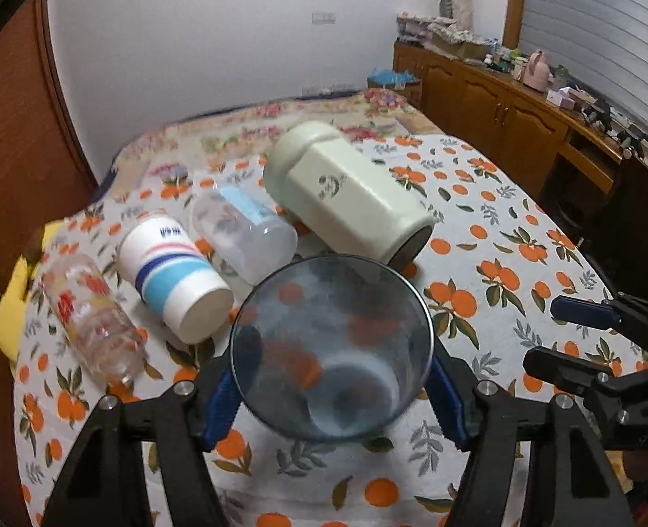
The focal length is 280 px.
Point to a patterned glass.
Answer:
(91,319)

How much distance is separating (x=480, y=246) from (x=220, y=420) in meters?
0.273

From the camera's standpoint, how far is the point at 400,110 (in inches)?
43.17

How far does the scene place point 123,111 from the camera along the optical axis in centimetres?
146.2

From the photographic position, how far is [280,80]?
176.8 cm

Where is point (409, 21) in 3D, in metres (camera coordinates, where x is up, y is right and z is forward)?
(1.779, 0.603, 1.434)

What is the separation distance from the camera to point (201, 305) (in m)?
0.170

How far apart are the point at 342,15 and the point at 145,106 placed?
5.168ft

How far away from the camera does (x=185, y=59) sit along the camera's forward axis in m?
1.387

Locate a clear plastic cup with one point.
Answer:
(244, 233)

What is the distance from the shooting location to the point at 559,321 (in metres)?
0.196

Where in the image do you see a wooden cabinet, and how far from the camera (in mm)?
[500, 104], 1092 mm

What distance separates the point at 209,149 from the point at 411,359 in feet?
3.451

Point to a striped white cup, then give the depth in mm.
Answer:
(179,278), 167 mm

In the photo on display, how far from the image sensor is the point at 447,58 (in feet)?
4.264

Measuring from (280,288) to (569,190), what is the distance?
1584 mm

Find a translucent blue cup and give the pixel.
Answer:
(330, 352)

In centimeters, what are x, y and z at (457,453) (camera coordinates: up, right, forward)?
(-12.7, 8.6, 14.1)

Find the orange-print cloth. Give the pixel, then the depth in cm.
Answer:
[500, 283], 22.7 cm

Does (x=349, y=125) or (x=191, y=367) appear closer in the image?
(x=191, y=367)

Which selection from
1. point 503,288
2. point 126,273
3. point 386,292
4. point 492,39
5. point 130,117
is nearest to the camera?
point 386,292

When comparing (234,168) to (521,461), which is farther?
(234,168)

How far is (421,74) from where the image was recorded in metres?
1.587
